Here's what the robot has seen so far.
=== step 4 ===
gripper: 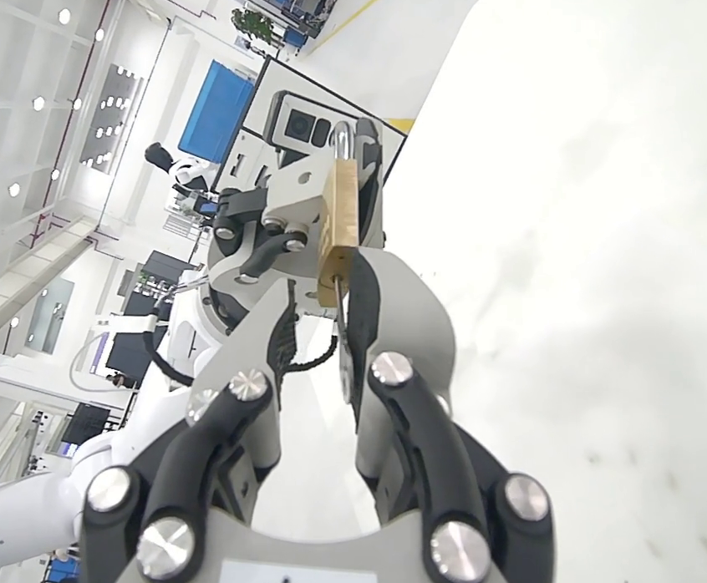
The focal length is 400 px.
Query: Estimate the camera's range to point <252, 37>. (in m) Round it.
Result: 5.4
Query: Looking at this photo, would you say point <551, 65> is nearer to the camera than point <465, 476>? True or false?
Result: False
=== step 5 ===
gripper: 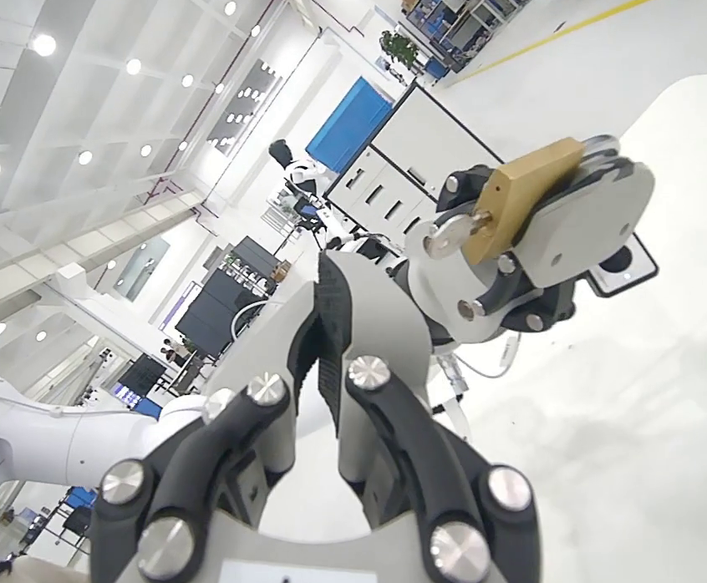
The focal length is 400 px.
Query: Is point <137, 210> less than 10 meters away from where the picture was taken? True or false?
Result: True
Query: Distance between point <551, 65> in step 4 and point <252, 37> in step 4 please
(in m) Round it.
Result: 6.3
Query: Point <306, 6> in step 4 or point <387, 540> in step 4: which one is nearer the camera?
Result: point <387, 540> in step 4
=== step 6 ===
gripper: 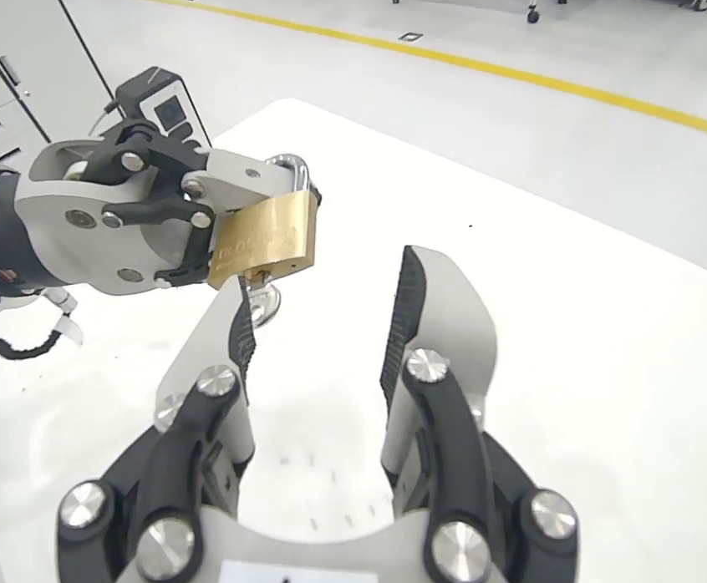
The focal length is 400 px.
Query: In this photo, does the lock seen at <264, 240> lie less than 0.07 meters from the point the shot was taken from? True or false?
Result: False
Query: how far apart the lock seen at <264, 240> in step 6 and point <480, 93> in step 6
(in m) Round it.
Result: 2.0
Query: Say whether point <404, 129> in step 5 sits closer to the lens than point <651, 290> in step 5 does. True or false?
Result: False
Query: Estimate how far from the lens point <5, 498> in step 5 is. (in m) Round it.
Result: 4.3
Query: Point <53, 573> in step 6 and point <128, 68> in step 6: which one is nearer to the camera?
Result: point <53, 573> in step 6
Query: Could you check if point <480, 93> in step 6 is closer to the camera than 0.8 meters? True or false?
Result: False
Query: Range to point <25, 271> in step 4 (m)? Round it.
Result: 4.7
